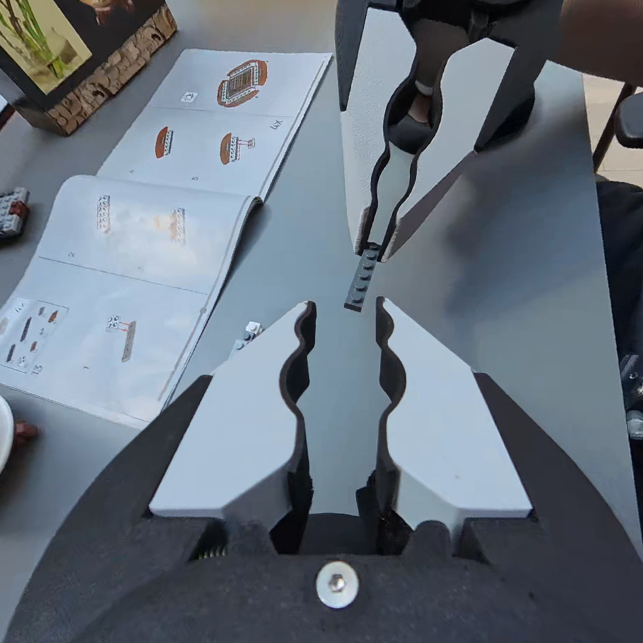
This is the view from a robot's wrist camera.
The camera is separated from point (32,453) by 24.4 cm.
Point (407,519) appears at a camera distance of 7.2 cm.
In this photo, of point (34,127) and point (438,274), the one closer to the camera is point (438,274).
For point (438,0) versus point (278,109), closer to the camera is point (438,0).
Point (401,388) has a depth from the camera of 9.2 cm.
